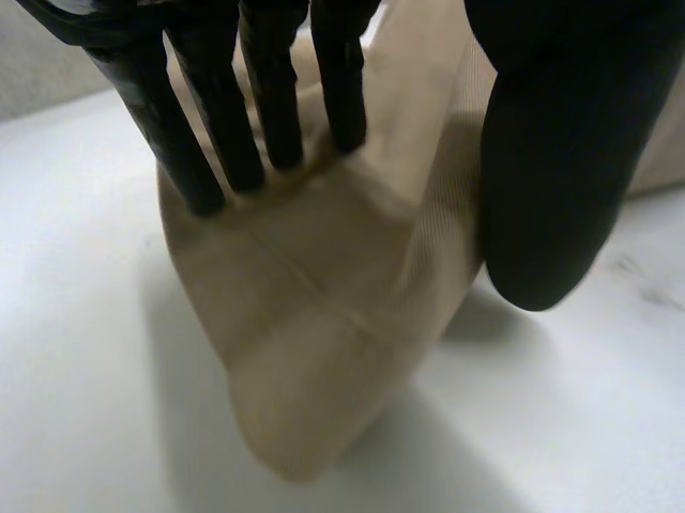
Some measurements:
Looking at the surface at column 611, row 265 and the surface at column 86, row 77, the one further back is the surface at column 86, row 77.
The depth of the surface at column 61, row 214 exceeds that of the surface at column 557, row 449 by 16.5 centimeters.
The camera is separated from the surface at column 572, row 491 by 21.3 centimeters.
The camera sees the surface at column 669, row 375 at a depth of 25.6 centimeters.
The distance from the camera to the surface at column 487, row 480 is 21.9 centimeters.
